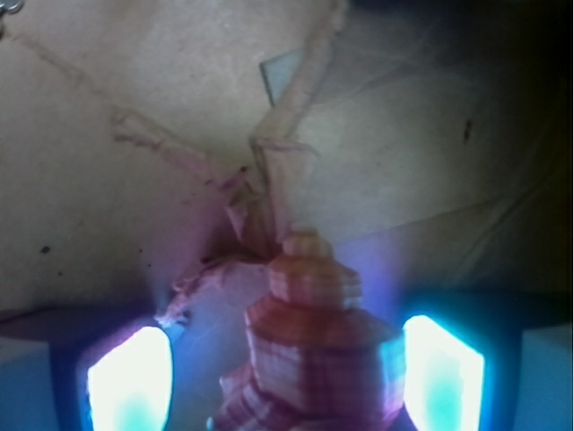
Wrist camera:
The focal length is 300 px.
What distance is the point at (449, 21) from the camera at? Roughly is fine. 52 mm
Estimate the true distance between the point at (176, 159) and the point at (199, 177). Roughly is fine. 5 mm
How far off is the point at (240, 272) from whoever took this picture? Roughly is fine. 60 mm
How far is the point at (449, 21) located from the point at (412, 140)? Roughly is fine. 24 mm
The point at (176, 159) — depth? Roughly is fine. 56 mm
